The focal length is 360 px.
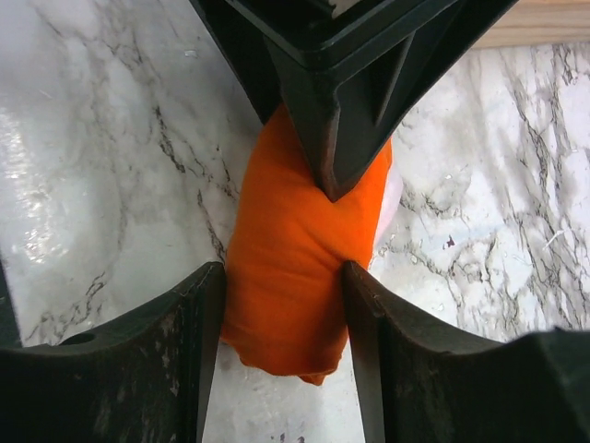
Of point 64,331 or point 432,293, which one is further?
point 432,293

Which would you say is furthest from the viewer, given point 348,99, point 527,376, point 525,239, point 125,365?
point 525,239

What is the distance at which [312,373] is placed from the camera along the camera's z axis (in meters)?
0.14

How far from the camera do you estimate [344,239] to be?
137 millimetres

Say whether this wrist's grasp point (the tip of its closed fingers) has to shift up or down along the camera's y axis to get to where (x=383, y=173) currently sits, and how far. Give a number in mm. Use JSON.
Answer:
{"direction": "up", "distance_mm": 40}

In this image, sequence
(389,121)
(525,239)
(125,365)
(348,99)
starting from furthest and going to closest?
(525,239) → (389,121) → (348,99) → (125,365)

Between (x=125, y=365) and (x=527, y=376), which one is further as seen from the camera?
(x=125, y=365)

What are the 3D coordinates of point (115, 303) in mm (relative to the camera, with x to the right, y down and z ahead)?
(-74, 32, 146)

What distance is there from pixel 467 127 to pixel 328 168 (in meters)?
0.15

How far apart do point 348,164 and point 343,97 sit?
30mm

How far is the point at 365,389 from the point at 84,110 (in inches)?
5.83

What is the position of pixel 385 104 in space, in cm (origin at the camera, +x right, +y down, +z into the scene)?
(2.6, -3.5, 10.7)

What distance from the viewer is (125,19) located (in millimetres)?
154

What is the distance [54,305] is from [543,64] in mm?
326

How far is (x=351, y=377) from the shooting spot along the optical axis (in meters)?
0.18

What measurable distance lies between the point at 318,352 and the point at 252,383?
0.158 ft

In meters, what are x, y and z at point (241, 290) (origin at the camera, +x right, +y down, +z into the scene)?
(-0.020, 0.024, 0.131)

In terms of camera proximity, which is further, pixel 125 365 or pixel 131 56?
pixel 131 56

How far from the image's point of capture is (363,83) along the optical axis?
0.325 feet

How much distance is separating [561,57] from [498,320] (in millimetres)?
198

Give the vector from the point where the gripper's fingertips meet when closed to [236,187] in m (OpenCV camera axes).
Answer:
(-0.023, -0.036, 0.018)

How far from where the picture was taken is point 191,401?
4.00 inches

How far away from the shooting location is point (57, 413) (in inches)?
2.04

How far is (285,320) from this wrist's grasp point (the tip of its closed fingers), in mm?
24

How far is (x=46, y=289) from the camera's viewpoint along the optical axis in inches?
5.40

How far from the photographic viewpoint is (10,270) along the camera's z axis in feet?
0.44

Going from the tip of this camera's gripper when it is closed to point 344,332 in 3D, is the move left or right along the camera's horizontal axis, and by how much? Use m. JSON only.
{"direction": "right", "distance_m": 0.024}
